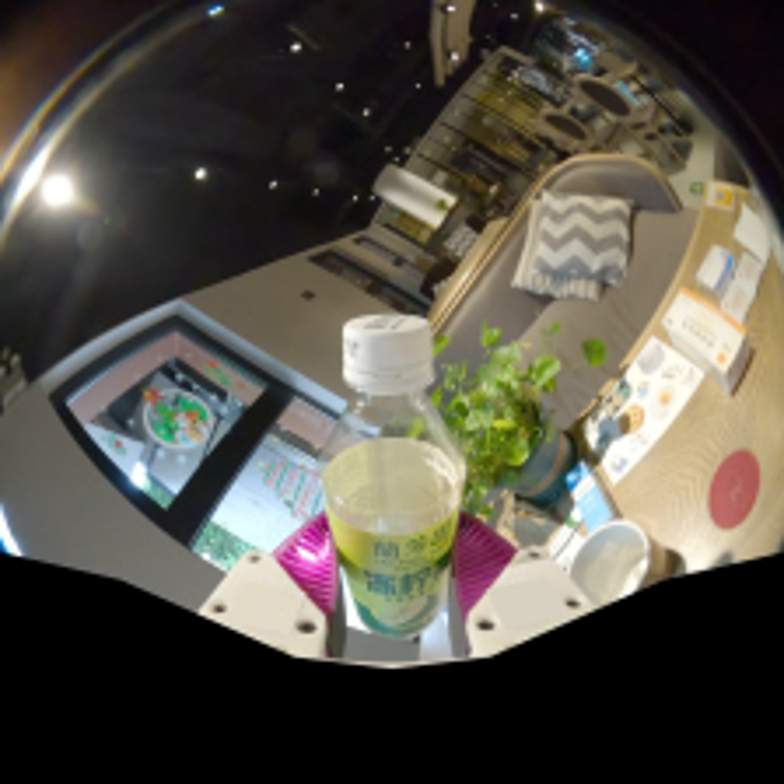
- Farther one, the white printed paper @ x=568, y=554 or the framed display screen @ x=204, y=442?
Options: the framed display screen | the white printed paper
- the framed display screen
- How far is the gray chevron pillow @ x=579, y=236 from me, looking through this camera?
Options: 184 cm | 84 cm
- 84 cm
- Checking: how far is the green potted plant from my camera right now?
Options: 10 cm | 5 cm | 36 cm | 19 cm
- 36 cm
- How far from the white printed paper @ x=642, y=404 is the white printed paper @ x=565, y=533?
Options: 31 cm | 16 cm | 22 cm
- 22 cm
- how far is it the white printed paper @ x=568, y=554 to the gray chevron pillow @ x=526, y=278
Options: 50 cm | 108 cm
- 108 cm
